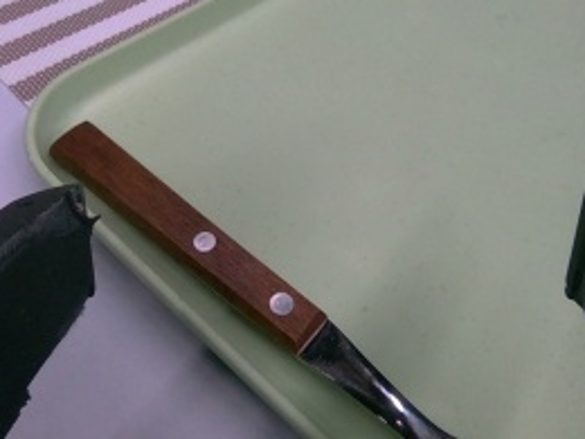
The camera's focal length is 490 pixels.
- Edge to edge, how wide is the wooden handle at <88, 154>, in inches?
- 0.5 inches.
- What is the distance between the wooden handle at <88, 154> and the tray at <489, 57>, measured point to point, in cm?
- 17.7 centimetres.
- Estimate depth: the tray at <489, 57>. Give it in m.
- 0.224 metres.
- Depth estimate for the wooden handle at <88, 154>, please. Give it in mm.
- 152 millimetres.
